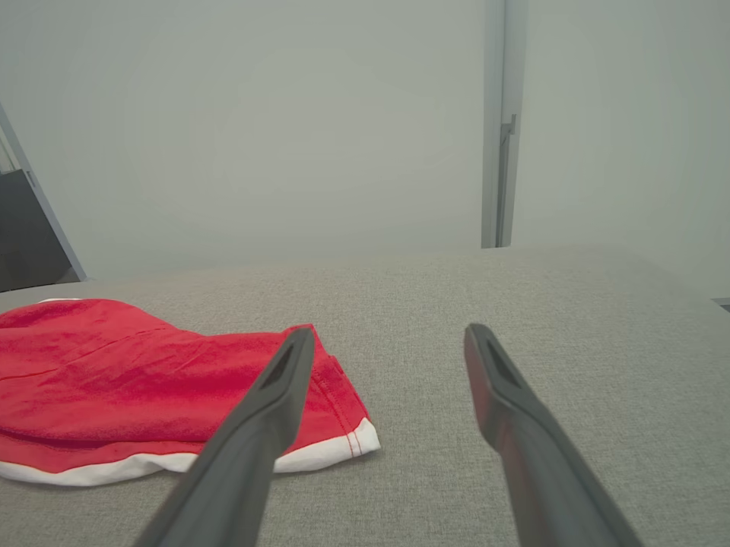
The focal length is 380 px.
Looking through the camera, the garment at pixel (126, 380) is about 27.9 centimeters away.
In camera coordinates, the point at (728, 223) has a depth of 75.3 centimeters.
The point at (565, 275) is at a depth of 41.3 centimeters.
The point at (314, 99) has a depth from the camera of 73.2 centimeters.
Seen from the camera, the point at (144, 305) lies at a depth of 44.5 centimeters.
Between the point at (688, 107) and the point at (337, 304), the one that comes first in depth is the point at (337, 304).
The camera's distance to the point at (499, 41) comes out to 66.6 centimeters.
